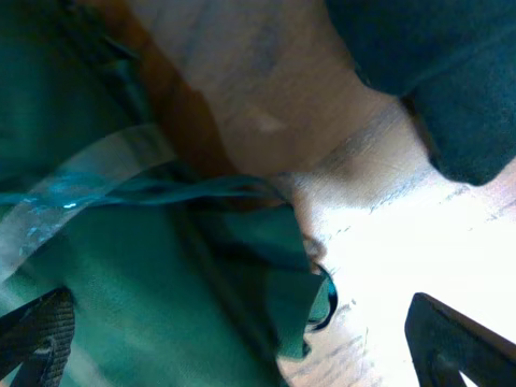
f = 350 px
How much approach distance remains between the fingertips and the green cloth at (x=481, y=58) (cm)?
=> 2.0
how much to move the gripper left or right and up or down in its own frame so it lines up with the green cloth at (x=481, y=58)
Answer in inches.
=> right: 2.4; up: 2.6
